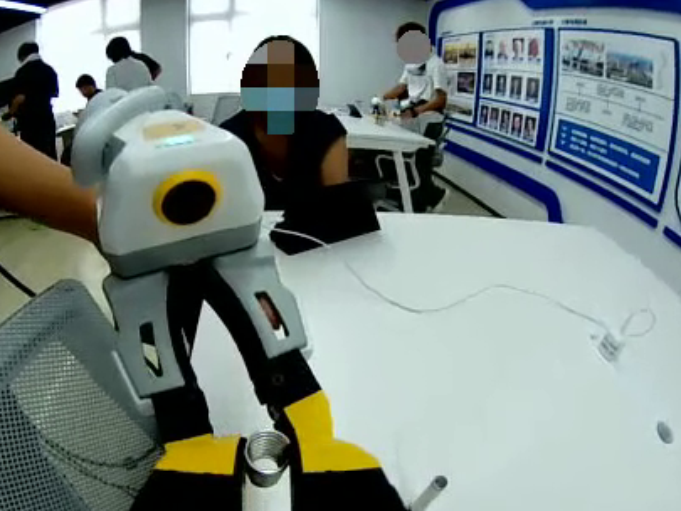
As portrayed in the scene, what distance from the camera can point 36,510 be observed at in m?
0.127

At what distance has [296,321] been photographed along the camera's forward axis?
0.541ft

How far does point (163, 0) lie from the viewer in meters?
3.266

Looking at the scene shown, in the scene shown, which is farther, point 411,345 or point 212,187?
point 411,345

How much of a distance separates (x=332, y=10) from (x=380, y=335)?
4715 mm

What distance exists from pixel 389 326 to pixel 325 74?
4473mm

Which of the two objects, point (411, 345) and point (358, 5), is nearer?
point (411, 345)

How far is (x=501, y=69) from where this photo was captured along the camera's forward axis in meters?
2.854

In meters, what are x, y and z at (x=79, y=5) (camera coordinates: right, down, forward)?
(-3.231, -3.496, 2.881)

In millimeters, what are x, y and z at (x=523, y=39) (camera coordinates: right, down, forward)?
(1751, -1897, 2436)

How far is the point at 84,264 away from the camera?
191.4 centimetres

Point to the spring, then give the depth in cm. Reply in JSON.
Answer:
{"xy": [264, 454], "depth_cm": 11.0}

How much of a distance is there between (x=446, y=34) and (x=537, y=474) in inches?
184.55

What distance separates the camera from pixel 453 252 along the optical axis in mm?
676

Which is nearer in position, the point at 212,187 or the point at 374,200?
the point at 212,187

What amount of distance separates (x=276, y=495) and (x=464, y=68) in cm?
426.0

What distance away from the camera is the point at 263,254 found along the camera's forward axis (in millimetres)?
178

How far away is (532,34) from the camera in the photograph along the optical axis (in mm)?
2316
